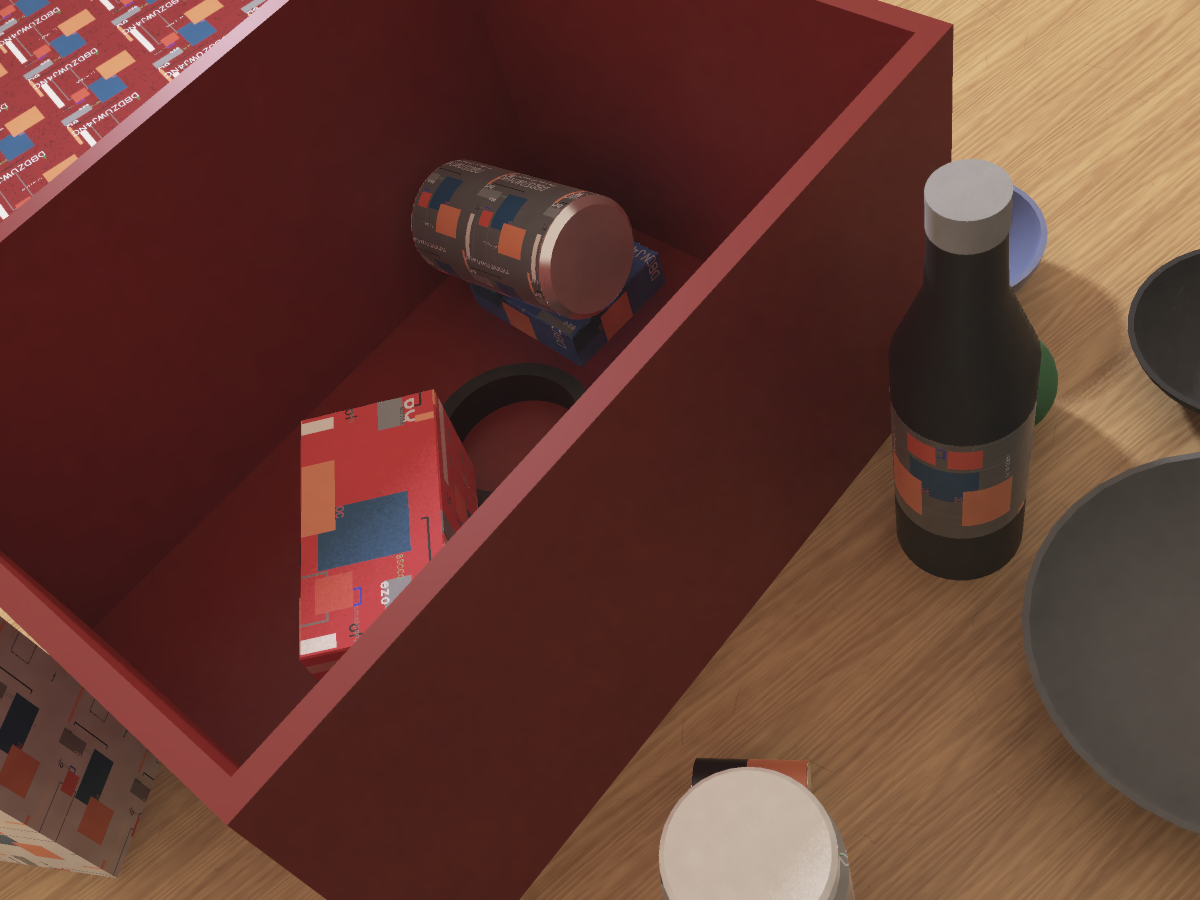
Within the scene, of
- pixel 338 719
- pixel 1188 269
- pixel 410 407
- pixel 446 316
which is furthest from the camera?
pixel 446 316

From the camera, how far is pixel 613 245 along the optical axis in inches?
27.08

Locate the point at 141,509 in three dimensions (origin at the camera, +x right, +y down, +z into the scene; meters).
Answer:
(-0.246, 0.032, 0.702)

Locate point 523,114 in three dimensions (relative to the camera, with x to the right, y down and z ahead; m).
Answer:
(-0.046, -0.201, 0.784)

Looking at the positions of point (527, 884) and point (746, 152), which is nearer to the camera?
point (527, 884)

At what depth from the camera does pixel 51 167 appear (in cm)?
205.6

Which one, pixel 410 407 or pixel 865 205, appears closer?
pixel 865 205

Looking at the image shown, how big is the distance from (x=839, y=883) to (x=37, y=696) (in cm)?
35.3

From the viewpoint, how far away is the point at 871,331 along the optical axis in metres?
0.60

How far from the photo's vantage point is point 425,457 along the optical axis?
610 mm

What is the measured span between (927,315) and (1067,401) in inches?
8.09

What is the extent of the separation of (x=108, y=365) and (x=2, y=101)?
5.910 ft

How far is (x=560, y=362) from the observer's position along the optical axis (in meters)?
0.75

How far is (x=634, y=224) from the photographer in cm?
79.3

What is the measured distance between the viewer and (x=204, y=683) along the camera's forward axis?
2.228 ft

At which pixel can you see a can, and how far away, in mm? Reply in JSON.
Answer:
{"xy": [524, 237], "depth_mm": 670}

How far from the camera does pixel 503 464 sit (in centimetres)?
71.8

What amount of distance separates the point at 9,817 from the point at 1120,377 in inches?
22.26
